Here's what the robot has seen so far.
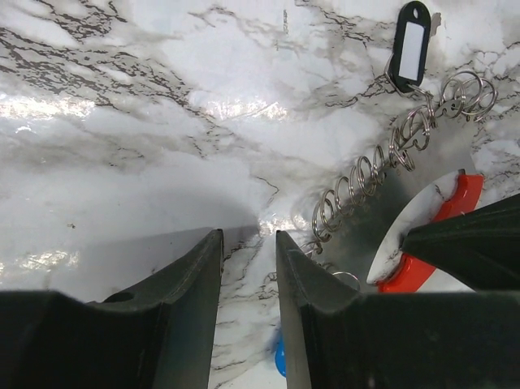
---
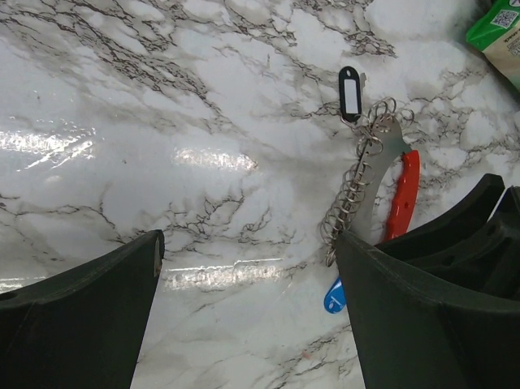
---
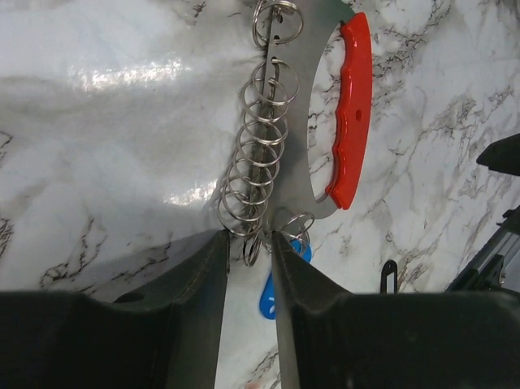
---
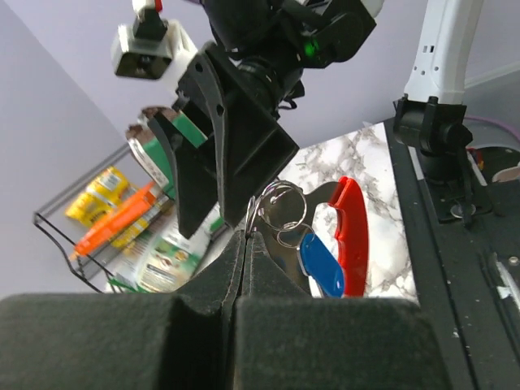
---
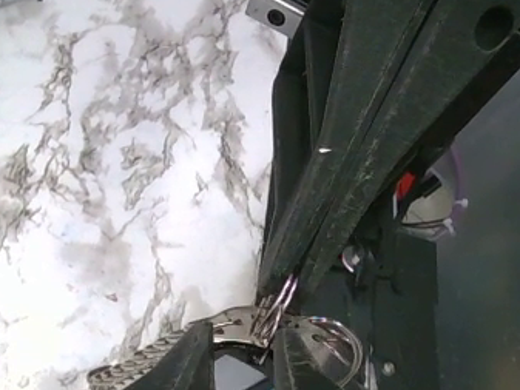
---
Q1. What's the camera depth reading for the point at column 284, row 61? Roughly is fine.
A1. Estimated at 193 mm.

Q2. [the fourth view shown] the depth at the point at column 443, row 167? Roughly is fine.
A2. 477 mm, roughly.

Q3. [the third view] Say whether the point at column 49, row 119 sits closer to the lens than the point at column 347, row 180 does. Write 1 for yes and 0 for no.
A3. 1

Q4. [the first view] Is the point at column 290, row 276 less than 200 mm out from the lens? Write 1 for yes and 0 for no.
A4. 1

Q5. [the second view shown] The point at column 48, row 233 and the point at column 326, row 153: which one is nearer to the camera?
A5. Pretty sure it's the point at column 48, row 233.

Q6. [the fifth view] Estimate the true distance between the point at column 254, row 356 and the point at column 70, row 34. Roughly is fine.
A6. Best guess: 508 mm.

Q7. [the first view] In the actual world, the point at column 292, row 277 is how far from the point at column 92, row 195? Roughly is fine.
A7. Around 89 mm.

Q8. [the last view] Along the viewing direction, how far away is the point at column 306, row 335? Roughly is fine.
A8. Somewhere near 156 mm.

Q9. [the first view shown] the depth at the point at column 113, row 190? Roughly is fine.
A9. I'd say 131 mm.

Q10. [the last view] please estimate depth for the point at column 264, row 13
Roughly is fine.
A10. It's 197 mm away.

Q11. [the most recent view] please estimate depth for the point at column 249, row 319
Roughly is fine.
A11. It's roughly 156 mm from the lens.

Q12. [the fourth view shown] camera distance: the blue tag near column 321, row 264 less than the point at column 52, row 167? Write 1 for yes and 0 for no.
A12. 1

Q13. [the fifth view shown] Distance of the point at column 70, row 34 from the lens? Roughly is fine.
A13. 591 mm from the camera.

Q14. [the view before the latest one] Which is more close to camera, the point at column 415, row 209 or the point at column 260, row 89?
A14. The point at column 260, row 89, it seems.

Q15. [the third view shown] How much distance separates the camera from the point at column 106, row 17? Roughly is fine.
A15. 107 mm, roughly.

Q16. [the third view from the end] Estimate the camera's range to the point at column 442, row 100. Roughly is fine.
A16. About 289 mm.

